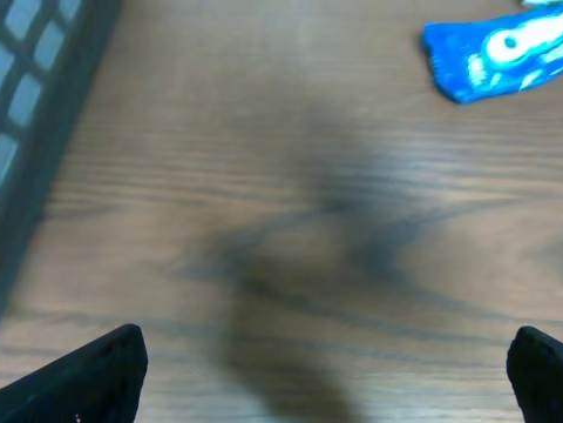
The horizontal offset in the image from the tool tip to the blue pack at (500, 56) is 11 cm right.
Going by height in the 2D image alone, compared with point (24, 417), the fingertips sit higher.
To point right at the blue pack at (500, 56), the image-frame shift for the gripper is up.
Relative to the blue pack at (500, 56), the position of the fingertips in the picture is lower.
